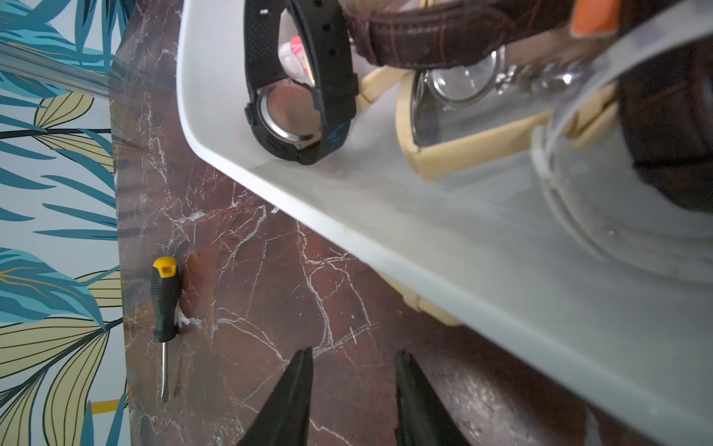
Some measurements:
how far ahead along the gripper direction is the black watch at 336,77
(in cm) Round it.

approximately 5 cm

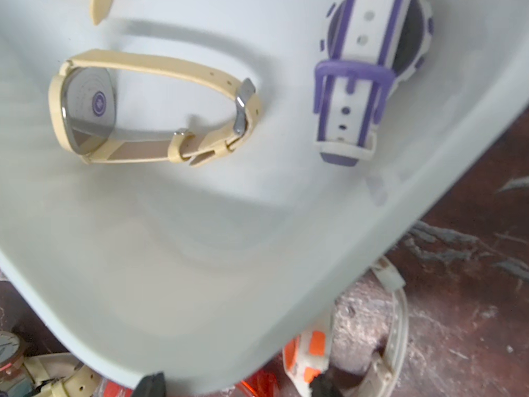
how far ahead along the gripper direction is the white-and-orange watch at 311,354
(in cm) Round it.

approximately 2 cm

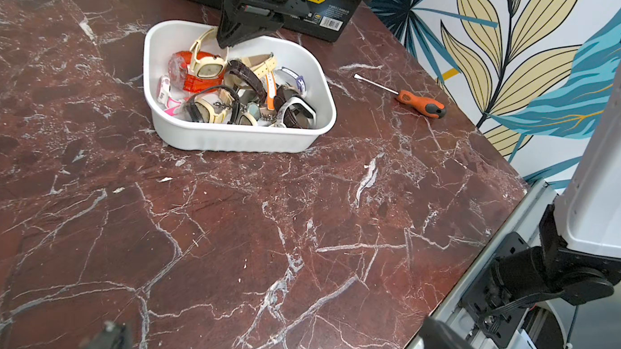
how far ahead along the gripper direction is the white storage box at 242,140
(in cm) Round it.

approximately 29 cm

